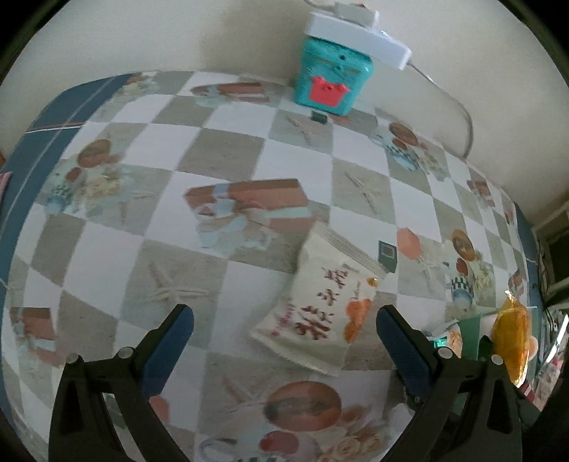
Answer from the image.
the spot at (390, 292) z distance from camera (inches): 6.0
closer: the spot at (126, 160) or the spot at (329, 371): spot at (329, 371)
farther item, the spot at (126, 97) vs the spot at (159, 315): spot at (126, 97)
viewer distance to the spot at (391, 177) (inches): 8.0
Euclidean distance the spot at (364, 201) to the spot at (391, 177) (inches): 2.3
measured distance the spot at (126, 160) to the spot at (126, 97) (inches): 5.5
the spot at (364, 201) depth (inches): 7.1
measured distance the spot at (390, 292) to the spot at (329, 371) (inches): 3.0
